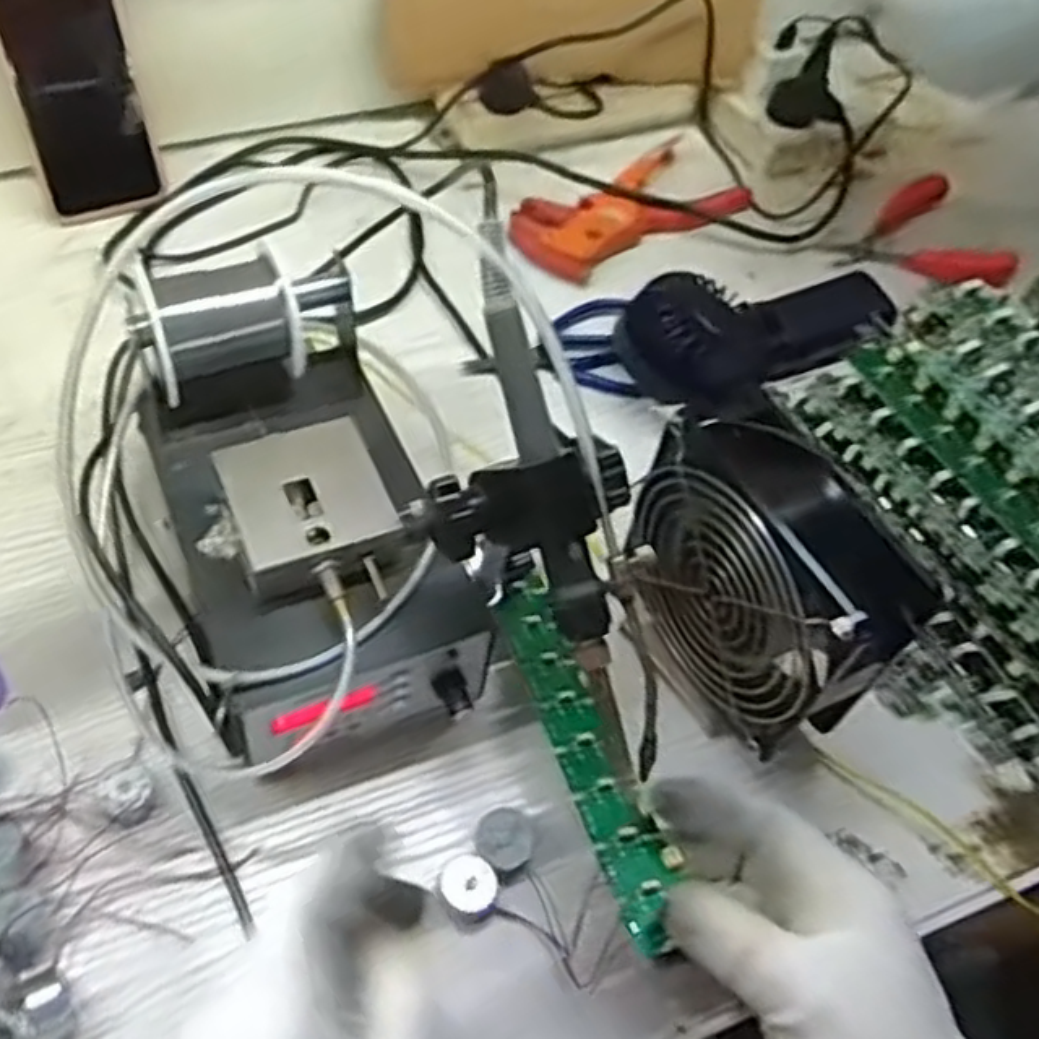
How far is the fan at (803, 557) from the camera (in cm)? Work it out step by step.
Opposite edges: (663, 431), (882, 674)
Actual span parallel to the image plane ≈ 14.0 cm
Apparent span = √((882 - 663)² + (674 - 431)²) = 327 px
Focal length ≈ 1000 px
Depth = focal length · actual span / apparent span = 1000 · 14.0 / 327 = 42.8 cm
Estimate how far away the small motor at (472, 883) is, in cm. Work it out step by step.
Opposite edges: (468, 853), (468, 921)
Actual span parallel to the image plane ≈ 2.8 cm
Apparent span = 921 - 853 = 68 px
Depth = focal length · actual span / apparent span = 1000 · 2.8 / 68 = 41.2 cm
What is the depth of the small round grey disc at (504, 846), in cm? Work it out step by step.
Opposite edges: (504, 806), (504, 877)
Actual span parallel to the image plane ≈ 3.0 cm
Apparent span = 877 - 806 = 71 px
Depth = focal length · actual span / apparent span = 1000 · 3.0 / 71 = 42.3 cm
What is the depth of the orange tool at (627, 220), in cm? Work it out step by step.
Opposite edges: (546, 272), (735, 185)
Actual span parallel to the image plane ≈ 14.1 cm
Apparent span = √((735 - 546)² + (272 - 185)²) = 208 px
Depth = focal length · actual span / apparent span = 1000 · 14.1 / 208 = 67.8 cm
